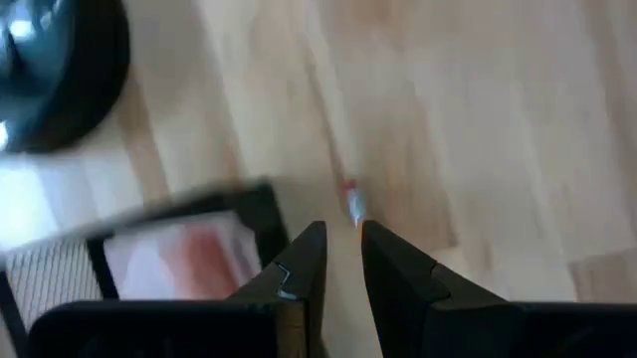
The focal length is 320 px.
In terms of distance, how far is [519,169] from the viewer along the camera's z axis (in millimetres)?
146

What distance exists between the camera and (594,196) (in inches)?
5.63

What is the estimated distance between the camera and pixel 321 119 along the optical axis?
15.6cm

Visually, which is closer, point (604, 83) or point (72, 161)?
point (604, 83)

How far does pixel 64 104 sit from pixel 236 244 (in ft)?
0.352

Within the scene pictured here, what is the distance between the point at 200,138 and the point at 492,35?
148mm

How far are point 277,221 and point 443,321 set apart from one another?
0.361 ft

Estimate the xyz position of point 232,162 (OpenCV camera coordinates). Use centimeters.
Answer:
(-4.4, -1.0, 16.2)

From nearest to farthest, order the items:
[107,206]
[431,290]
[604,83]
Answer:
1. [431,290]
2. [604,83]
3. [107,206]

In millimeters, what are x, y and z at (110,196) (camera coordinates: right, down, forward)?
(-112, 8, 171)

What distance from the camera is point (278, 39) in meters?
0.157

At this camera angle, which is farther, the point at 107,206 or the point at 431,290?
the point at 107,206

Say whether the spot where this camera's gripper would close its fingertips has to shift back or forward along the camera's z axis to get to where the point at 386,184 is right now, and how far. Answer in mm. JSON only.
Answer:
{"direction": "forward", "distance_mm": 44}

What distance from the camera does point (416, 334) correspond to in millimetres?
62

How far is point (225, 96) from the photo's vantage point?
162mm

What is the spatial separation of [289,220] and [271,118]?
0.167 ft

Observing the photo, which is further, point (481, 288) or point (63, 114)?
point (63, 114)

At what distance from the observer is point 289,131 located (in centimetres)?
15.8

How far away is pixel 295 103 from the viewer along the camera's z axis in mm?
158

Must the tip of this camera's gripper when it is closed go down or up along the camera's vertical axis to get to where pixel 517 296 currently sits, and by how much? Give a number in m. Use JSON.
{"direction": "down", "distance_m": 0.036}

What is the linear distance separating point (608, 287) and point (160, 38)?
0.250 metres

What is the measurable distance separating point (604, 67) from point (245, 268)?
0.601 feet

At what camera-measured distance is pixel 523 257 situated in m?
0.150

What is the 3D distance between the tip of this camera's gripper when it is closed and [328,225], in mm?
48

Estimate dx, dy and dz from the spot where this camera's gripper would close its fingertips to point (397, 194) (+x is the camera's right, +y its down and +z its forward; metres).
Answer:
(0.026, -0.013, 0.044)

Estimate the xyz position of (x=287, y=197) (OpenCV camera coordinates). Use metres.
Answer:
(-0.017, 0.008, 0.159)

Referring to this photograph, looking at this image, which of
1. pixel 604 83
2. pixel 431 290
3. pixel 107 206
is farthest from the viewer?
pixel 107 206
